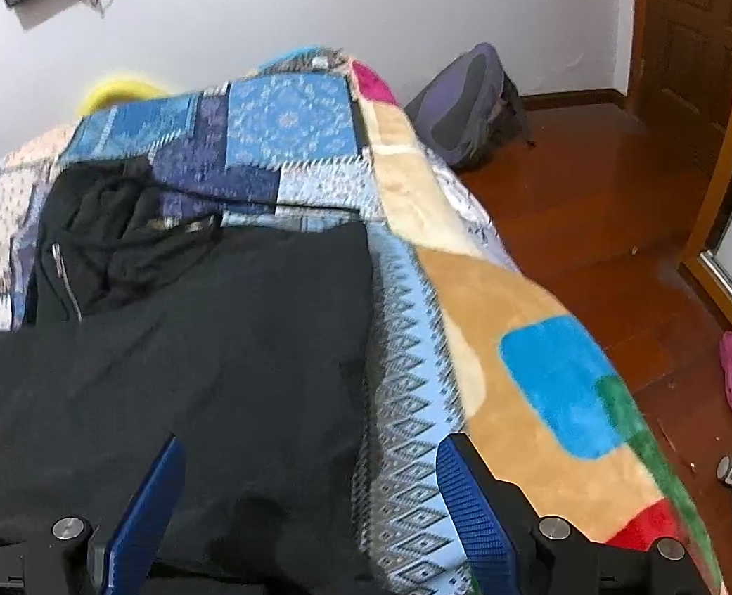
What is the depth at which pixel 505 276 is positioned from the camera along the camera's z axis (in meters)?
0.336

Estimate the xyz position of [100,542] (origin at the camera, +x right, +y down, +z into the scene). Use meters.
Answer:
(-0.047, 0.044, 0.059)

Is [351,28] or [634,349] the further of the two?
[351,28]

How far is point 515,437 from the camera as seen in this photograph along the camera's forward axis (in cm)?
22.3

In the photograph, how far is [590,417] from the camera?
23.2cm

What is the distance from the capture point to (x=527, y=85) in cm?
158.1

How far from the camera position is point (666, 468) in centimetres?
20.5

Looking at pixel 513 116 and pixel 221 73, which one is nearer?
pixel 221 73

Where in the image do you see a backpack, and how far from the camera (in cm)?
[468, 105], 124.0 cm

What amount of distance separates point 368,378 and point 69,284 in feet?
0.938

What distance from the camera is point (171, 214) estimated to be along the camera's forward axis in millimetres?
403

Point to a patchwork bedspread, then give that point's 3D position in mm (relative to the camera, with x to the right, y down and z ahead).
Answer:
(552,374), at (121, 47, 258)

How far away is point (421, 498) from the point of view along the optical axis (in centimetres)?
18.2

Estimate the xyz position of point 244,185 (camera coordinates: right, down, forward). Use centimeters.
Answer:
(-14.5, -13.9, 50.2)

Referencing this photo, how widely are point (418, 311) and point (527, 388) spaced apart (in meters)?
0.085

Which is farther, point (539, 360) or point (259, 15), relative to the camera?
point (259, 15)

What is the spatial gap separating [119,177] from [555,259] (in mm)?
1031

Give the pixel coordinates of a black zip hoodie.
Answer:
(207,359)

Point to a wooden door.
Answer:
(692, 29)

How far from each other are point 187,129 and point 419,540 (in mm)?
616

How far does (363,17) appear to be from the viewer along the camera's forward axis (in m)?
1.225
